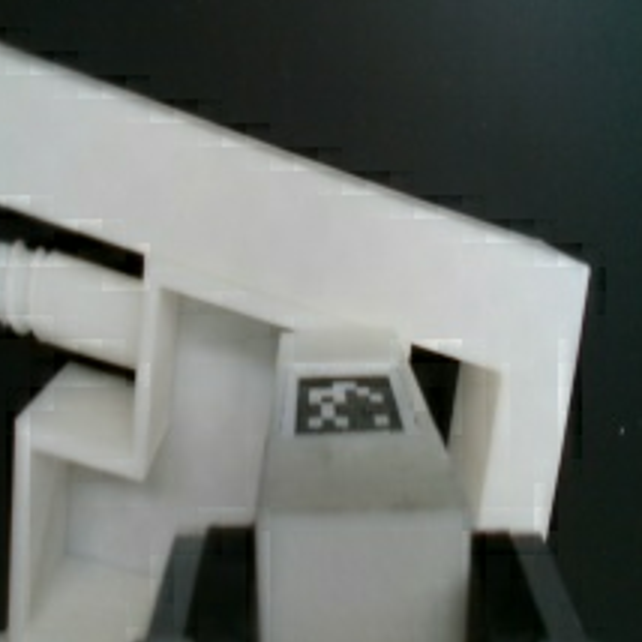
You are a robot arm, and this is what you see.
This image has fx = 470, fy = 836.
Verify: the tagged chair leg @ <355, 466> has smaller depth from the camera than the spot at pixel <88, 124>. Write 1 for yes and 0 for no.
1

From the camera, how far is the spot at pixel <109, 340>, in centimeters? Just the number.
13.4

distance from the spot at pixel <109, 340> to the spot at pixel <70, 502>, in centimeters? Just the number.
4.3

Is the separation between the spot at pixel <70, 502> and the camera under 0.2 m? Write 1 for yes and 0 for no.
1

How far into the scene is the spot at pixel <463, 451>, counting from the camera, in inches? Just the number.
5.7

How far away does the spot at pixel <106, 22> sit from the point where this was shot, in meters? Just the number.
0.139

